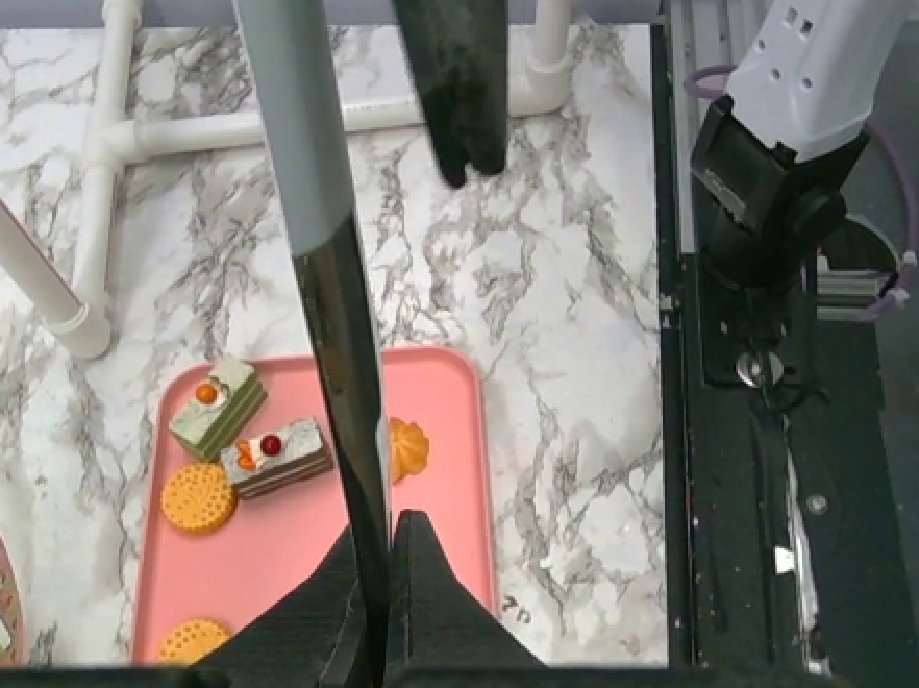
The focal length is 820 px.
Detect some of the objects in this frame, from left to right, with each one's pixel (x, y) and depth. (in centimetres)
1. round yellow cookie: [199, 497]; 52.7 cm
2. cake slice: [232, 392]; 52.6 cm
3. pink tray: [238, 572]; 51.4 cm
4. cake slice: [299, 451]; 51.0 cm
5. orange pastry: [409, 447]; 53.5 cm

